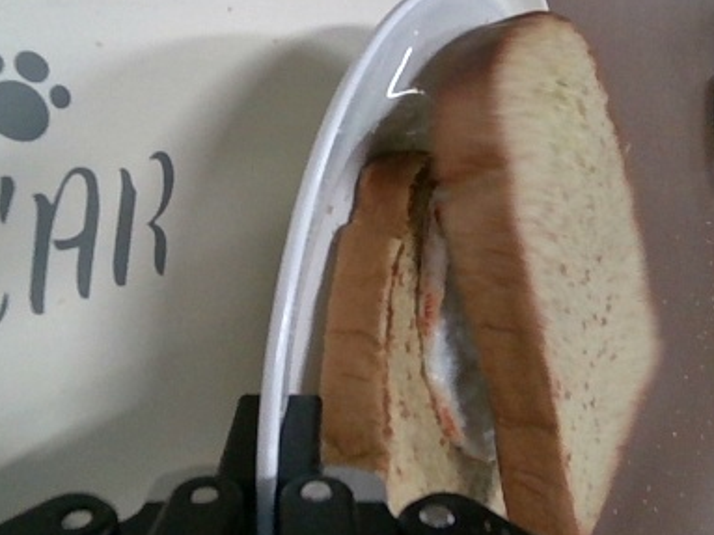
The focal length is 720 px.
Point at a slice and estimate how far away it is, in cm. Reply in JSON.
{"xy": [537, 211], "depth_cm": 18.3}
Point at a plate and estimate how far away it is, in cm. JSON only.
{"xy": [377, 114], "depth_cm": 18.4}
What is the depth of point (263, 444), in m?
0.128
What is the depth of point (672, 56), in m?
0.591
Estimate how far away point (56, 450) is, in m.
0.155
